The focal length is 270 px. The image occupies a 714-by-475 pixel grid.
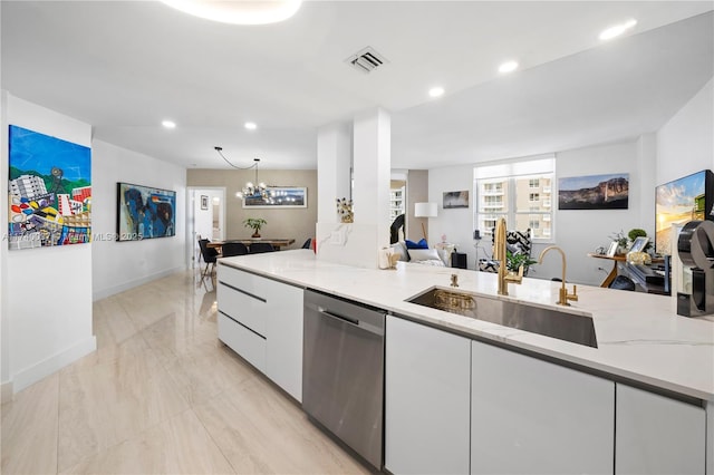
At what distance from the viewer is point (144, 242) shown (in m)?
5.01

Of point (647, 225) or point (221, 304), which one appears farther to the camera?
point (647, 225)

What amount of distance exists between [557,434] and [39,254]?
3323 millimetres

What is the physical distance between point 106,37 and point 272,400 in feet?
7.55

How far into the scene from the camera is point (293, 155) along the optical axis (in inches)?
202

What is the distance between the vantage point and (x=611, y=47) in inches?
75.1

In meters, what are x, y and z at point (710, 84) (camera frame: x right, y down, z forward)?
(3.01, -1.31, 2.31)

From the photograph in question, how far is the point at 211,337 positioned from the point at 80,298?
1.14 m

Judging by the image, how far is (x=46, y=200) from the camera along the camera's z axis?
82.0 inches

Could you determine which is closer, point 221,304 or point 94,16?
point 94,16

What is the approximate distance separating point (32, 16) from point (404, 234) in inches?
239

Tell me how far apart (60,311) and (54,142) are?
4.50 ft

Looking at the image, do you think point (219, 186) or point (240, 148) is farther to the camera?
point (219, 186)

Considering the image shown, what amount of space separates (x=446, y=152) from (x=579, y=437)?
4.77 metres

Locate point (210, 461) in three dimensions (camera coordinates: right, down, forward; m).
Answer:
(-0.76, 1.15, 1.40)

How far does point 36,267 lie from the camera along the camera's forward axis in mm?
2064

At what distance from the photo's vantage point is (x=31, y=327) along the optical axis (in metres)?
2.04

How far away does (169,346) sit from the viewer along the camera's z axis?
2.61 metres

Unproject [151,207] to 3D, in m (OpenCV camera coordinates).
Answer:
(-3.86, -0.55, 5.10)

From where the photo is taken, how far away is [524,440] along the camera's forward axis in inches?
34.6

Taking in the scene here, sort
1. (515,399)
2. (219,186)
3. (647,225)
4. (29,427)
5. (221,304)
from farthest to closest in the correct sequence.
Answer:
(219,186) > (647,225) > (221,304) > (29,427) > (515,399)

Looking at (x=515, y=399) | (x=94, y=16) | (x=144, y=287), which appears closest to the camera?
(x=515, y=399)

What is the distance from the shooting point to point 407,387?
1.17 m
